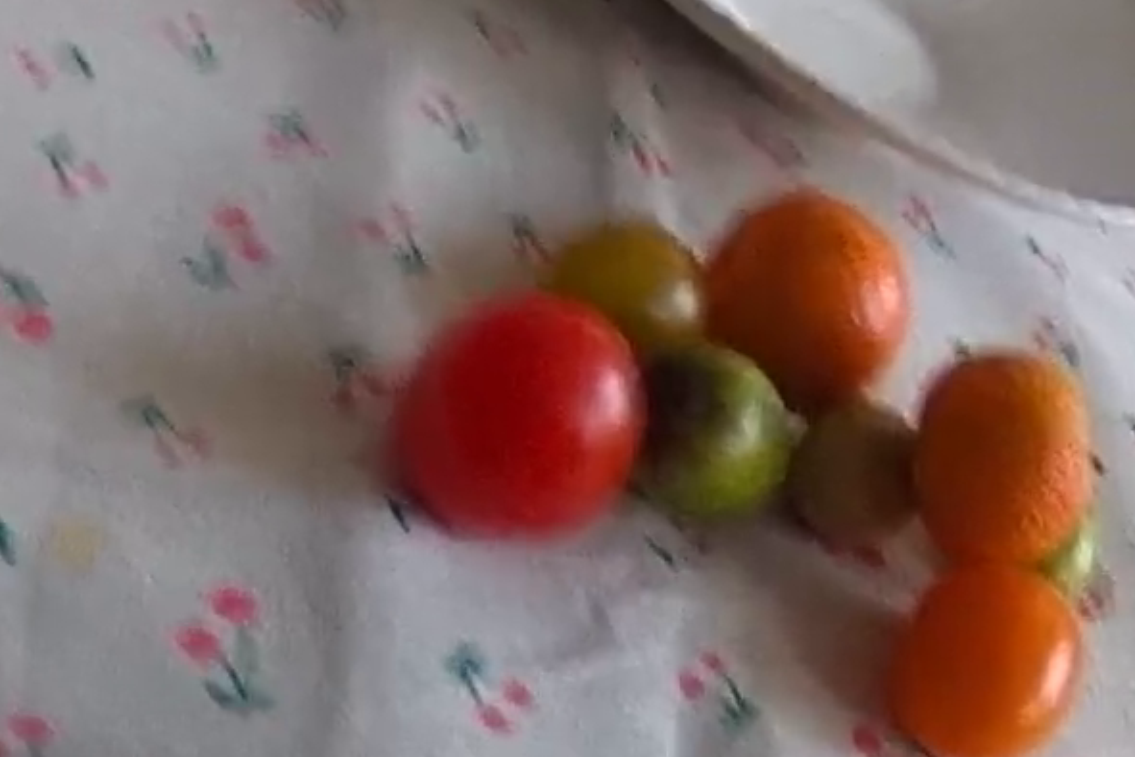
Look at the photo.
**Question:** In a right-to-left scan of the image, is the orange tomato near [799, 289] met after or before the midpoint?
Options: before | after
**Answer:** before

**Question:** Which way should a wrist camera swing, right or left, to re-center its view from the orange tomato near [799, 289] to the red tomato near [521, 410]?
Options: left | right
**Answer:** left

